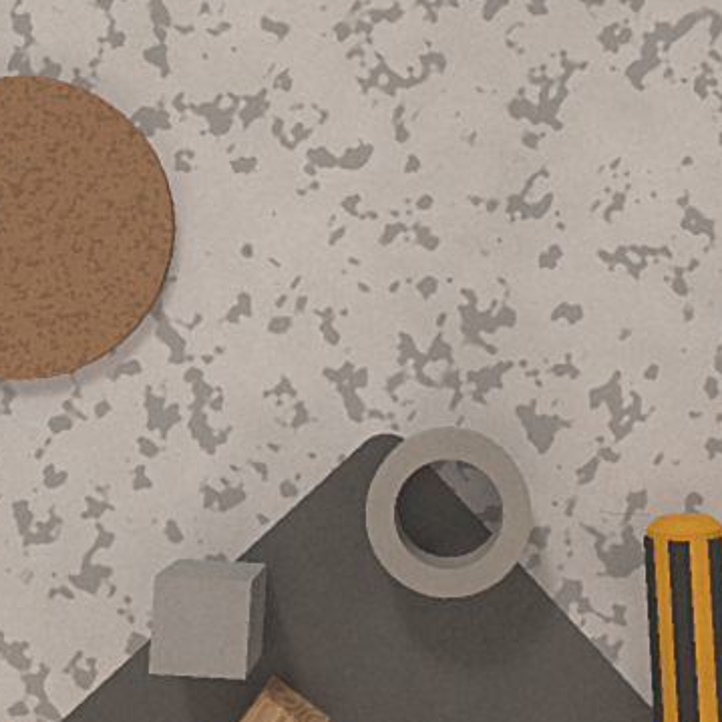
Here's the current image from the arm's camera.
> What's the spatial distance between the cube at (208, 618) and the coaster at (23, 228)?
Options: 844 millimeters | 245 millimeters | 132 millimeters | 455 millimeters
132 millimeters
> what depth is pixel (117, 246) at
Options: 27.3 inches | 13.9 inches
13.9 inches
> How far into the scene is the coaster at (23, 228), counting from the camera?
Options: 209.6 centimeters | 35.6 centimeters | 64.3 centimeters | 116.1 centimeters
35.6 centimeters
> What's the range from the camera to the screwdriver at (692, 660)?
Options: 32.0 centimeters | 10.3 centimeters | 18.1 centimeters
32.0 centimeters
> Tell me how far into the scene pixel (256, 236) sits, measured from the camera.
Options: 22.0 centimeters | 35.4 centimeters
35.4 centimeters
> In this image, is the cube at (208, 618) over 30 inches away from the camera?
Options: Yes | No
No
